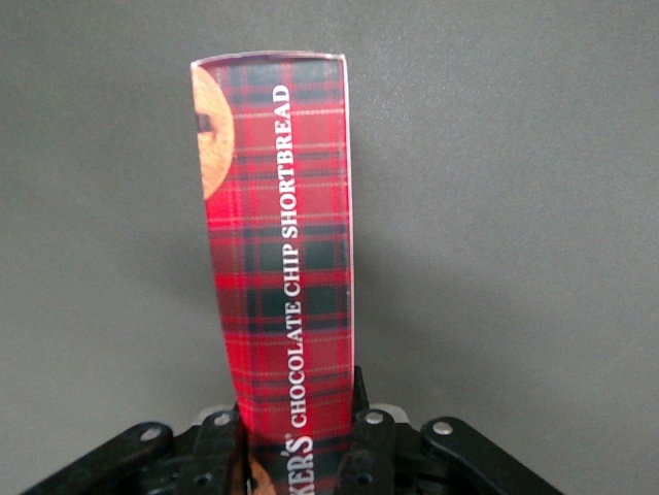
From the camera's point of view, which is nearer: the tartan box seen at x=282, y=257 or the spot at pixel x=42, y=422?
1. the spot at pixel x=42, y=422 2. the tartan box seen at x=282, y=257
2. the tartan box seen at x=282, y=257
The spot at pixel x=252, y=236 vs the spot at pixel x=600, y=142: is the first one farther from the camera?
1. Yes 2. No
2. No
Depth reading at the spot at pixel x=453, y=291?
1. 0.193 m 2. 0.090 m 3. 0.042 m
1. 0.193 m
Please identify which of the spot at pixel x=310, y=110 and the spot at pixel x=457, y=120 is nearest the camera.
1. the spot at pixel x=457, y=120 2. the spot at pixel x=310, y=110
2. the spot at pixel x=310, y=110
